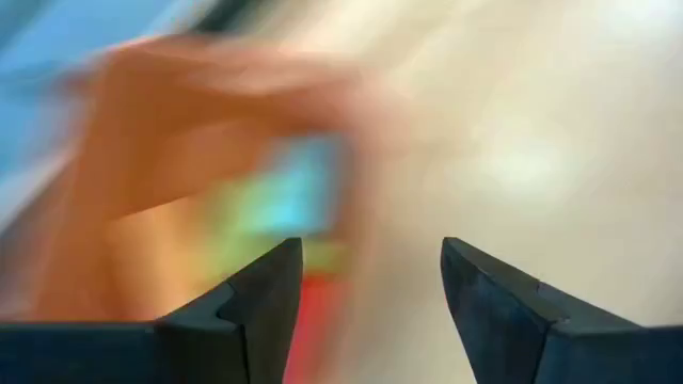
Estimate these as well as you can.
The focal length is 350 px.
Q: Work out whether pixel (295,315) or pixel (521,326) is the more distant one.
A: Pixel (295,315) is more distant.
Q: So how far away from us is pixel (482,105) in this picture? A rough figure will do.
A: Depth: 21 cm.
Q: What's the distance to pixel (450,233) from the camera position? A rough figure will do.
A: Maybe 21 cm.
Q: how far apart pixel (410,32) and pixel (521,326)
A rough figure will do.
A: About 21 cm, straight-line.
